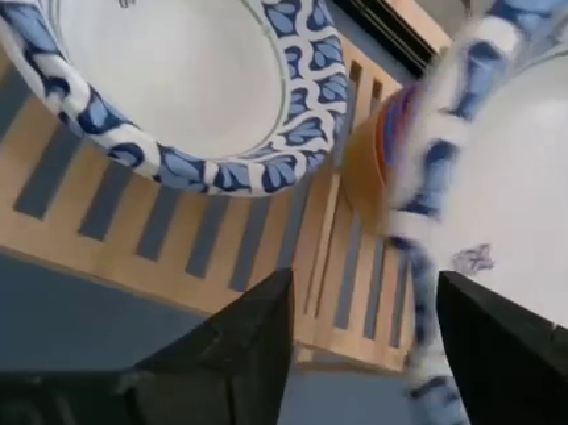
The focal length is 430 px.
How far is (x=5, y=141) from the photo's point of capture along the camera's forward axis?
0.684 feet

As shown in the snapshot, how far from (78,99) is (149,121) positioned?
4.4cm

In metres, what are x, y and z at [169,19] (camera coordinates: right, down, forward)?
(-0.063, -0.108, 0.243)

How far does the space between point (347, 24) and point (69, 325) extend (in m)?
0.554

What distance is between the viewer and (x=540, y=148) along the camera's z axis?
0.173m

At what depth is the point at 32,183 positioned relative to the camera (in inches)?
8.25

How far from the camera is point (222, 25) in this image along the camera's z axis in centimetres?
26.5

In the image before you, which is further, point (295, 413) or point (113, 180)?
point (295, 413)

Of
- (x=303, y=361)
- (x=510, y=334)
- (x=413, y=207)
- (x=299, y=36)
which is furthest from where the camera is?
(x=303, y=361)

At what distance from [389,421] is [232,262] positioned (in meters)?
0.388

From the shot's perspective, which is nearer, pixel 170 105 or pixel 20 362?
pixel 170 105

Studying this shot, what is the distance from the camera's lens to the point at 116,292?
0.370 meters

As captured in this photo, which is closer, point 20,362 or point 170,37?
point 170,37

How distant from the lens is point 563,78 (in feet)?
0.552

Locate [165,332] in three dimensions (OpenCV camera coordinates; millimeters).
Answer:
(-103, 106, 387)

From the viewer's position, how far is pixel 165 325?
0.389 meters

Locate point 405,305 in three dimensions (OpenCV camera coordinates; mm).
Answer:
(94, 73, 321)

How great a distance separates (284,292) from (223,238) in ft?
0.545

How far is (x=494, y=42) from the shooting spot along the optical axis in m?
0.113

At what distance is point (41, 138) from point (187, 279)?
99 millimetres

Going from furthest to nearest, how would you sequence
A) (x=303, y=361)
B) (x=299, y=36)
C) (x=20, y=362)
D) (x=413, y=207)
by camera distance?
(x=303, y=361) → (x=20, y=362) → (x=299, y=36) → (x=413, y=207)

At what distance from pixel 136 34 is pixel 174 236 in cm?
10.7

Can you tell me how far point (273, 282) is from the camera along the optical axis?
98mm
